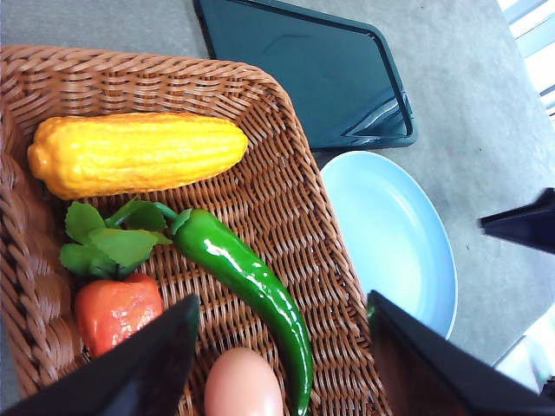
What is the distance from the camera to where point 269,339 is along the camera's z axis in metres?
0.284

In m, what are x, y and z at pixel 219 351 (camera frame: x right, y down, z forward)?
(-0.045, 0.094, 0.258)

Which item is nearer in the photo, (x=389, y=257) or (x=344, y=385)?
(x=344, y=385)

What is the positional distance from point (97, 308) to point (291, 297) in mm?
126

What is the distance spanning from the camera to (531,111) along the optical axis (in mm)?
804

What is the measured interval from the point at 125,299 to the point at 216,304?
79 mm

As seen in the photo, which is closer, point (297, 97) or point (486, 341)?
point (297, 97)

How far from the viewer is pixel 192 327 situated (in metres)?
0.114

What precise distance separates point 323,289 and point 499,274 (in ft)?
1.160

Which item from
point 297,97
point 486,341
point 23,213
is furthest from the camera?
point 486,341

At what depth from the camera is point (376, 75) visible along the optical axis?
494mm

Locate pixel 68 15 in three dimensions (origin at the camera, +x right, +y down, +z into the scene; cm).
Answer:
(-15.5, -13.6, 27.8)

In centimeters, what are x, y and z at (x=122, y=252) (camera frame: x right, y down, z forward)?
(-7.4, 2.0, 17.6)

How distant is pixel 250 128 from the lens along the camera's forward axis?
0.986 feet

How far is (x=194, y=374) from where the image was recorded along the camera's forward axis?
0.244m

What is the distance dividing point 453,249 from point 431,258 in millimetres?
55

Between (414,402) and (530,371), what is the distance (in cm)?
50.7

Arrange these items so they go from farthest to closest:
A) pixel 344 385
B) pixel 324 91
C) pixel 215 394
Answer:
pixel 324 91 → pixel 344 385 → pixel 215 394

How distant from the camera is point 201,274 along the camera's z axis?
0.870 feet

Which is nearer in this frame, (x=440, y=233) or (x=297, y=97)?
(x=297, y=97)

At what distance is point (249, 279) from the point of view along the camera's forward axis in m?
0.252

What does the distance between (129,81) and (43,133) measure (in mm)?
59

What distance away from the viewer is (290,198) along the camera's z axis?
0.290m
